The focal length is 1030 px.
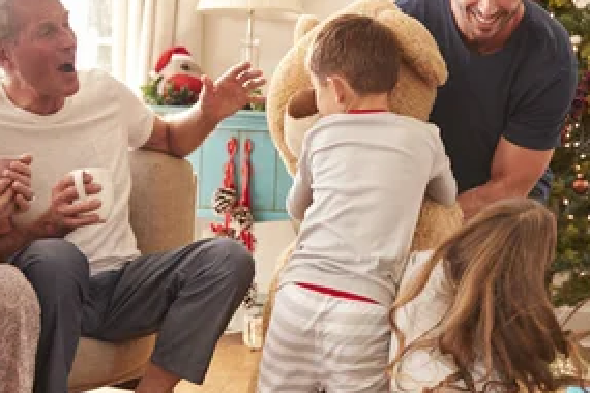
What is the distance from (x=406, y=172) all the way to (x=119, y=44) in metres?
3.02

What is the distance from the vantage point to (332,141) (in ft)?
6.43

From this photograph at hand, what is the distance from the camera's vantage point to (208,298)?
2226mm

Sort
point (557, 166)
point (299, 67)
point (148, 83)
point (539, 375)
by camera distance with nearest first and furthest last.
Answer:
1. point (539, 375)
2. point (299, 67)
3. point (557, 166)
4. point (148, 83)

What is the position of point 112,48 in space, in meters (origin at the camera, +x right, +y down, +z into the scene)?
(-0.81, -0.66, 4.78)

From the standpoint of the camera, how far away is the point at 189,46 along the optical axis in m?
4.69

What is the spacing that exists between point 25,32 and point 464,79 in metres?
0.93

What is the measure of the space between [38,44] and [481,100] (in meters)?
0.95

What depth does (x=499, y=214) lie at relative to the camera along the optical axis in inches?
67.2

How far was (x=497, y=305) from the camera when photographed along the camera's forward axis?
168 centimetres

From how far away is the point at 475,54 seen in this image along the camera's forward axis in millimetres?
2298

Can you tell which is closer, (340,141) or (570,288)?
(340,141)

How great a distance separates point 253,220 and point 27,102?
1.83m

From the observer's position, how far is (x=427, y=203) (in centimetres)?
207

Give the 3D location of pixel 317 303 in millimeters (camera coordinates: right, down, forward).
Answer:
(42, 195, 1878)

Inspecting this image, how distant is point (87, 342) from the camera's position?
224 centimetres

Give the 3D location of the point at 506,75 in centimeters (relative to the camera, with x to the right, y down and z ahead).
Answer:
(48, -28, 231)

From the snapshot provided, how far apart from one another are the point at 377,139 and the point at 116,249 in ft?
2.47

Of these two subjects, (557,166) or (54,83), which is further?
(557,166)

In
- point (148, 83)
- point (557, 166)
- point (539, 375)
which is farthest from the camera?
point (148, 83)

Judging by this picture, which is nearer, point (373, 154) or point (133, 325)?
point (373, 154)

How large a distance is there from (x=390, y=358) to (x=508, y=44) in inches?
33.4

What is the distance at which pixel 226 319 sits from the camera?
2.26 metres
